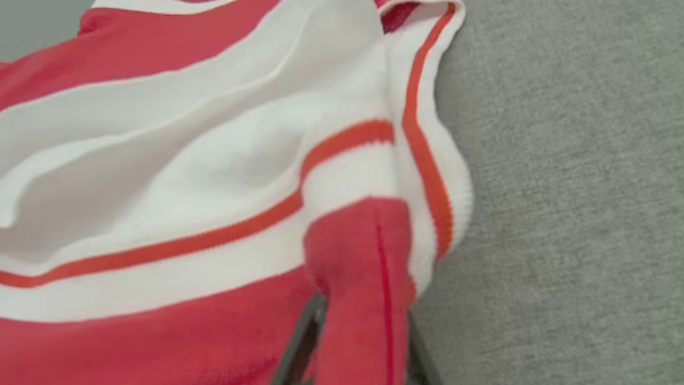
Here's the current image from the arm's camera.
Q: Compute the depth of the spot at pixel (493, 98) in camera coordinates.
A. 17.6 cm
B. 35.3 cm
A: A. 17.6 cm
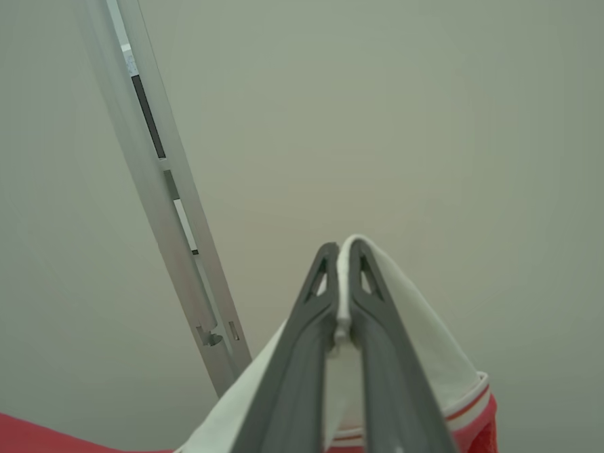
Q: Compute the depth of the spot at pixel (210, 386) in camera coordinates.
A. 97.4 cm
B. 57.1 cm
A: B. 57.1 cm
